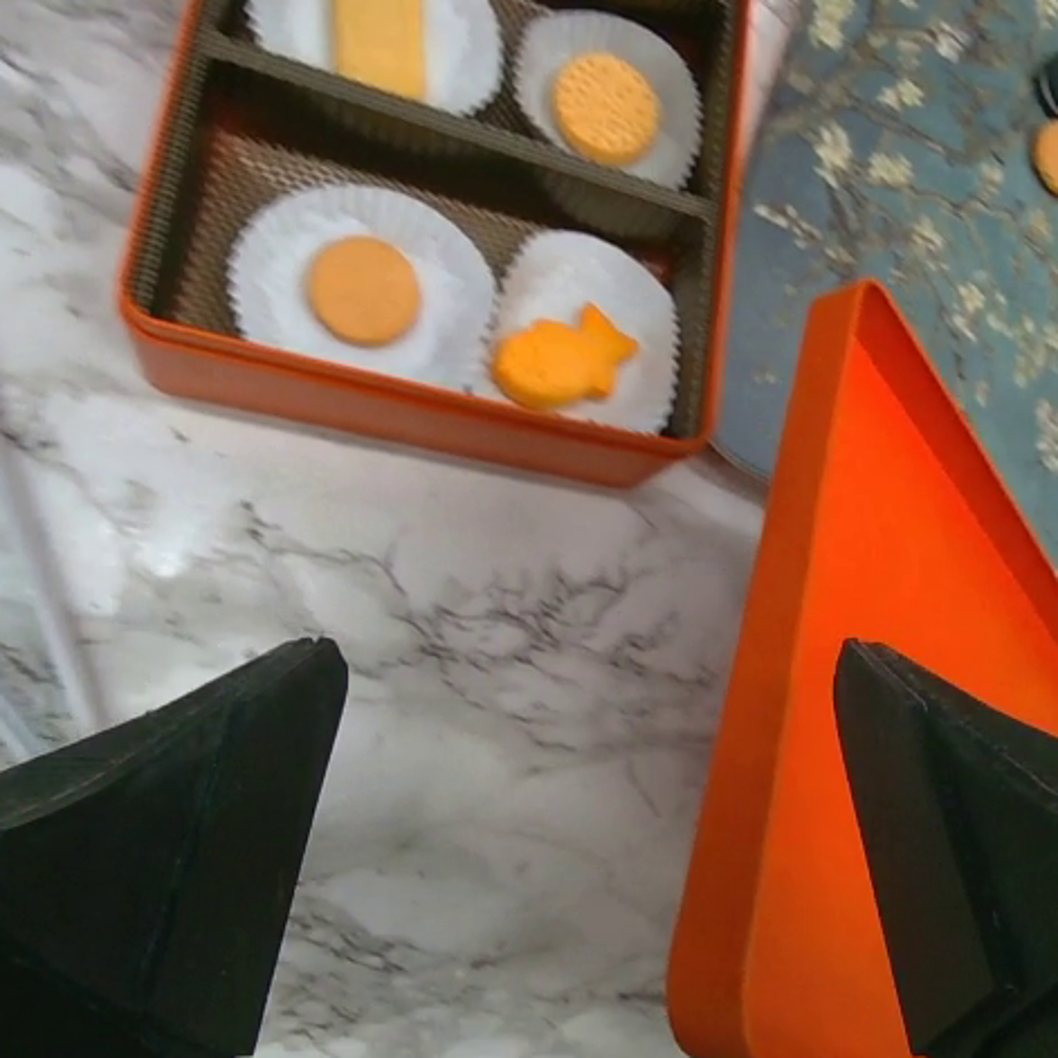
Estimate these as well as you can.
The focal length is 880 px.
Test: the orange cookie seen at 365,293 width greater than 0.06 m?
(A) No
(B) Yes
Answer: A
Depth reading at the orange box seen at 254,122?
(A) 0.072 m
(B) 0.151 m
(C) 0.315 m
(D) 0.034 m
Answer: C
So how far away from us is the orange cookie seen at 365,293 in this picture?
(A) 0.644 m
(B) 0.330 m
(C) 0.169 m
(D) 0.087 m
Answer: B
